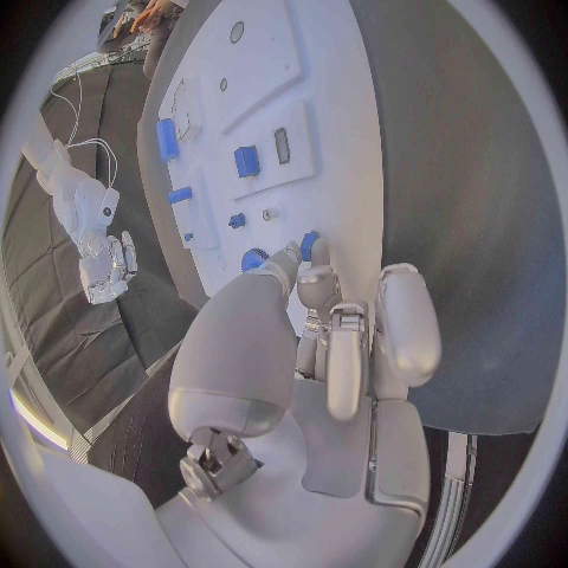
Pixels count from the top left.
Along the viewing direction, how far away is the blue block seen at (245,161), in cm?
12.7
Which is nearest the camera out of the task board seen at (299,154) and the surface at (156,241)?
task board seen at (299,154)
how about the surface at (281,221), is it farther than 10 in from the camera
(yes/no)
no
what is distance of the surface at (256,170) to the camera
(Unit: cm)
13.7
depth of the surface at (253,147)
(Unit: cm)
12.9
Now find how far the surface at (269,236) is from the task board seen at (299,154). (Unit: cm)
8.4
